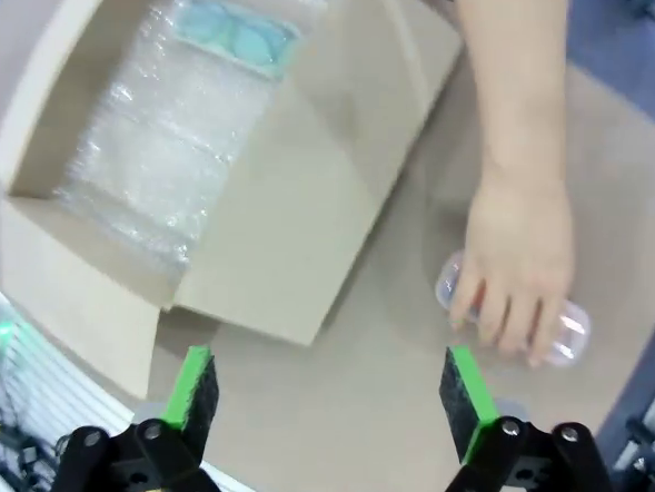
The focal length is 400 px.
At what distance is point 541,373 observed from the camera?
361mm

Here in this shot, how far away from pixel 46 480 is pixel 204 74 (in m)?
0.87

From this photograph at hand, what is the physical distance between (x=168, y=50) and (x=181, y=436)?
1.482 feet

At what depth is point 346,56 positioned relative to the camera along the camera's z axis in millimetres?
309

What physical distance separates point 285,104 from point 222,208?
9.6 cm

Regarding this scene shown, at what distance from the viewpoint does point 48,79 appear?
1.118 ft

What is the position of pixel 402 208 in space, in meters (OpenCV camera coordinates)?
(0.072, -0.036, 0.382)

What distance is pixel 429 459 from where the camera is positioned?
0.38 meters

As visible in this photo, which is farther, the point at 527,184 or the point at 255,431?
the point at 255,431

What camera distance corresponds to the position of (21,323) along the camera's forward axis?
0.62 meters

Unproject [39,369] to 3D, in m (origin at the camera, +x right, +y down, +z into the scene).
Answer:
(-0.563, 0.233, 0.612)

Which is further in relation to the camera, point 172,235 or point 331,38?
point 172,235

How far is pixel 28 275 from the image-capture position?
0.35 metres

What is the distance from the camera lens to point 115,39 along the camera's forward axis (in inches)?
14.90

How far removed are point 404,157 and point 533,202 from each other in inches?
5.02

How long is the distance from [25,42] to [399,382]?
29.49 inches

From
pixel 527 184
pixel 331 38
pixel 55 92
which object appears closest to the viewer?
pixel 527 184

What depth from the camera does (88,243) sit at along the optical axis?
0.35 m

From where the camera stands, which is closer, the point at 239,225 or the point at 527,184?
the point at 527,184

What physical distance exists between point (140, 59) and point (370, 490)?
56.9 centimetres

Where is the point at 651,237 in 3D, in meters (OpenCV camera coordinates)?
(0.358, -0.013, 0.341)

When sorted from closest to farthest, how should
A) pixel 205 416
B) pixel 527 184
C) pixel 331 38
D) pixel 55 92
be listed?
pixel 205 416 → pixel 527 184 → pixel 331 38 → pixel 55 92

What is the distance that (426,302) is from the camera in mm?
378
